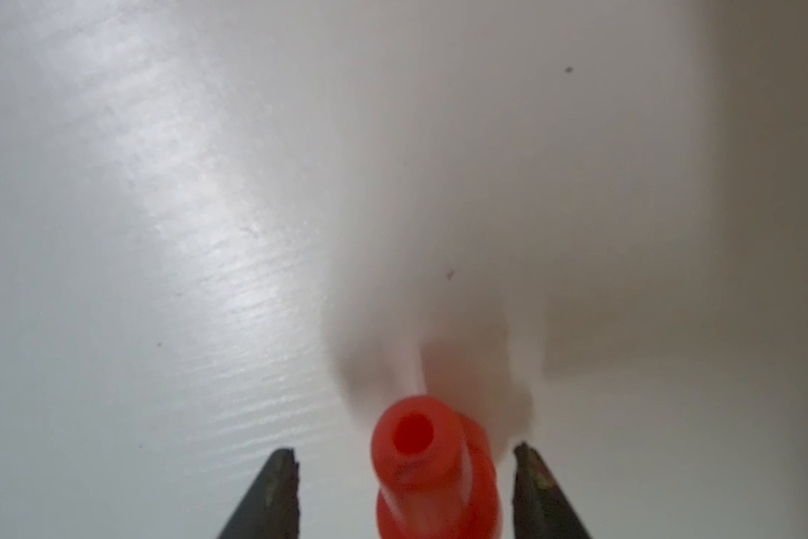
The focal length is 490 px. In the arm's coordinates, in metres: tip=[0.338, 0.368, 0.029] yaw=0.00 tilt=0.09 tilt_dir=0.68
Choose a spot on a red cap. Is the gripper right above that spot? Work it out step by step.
Red cap: at (436, 503)
Where the gripper would land: (410, 484)
Error right in the image ≈ 0.005 m
Error up in the image ≈ 0.000 m
Image right, in the arm's axes = (cos(yaw), sin(yaw)) = (cos(0.00), sin(0.00)) = (1.000, 0.000)
Image up, in the arm's axes = (-sin(yaw), cos(yaw)) = (0.000, 1.000)
Move = error right · image right + error up · image up = 0.005 · (1.000, 0.000) + 0.000 · (0.000, 1.000) = (0.005, 0.000) m
Target = tip + move = (0.338, 0.368) + (0.005, 0.000) = (0.343, 0.368) m
Length of the move = √(0.005² + 0.000²) = 0.005 m
Lined up (within 0.02 m)? 0.005 < 0.02, so yes
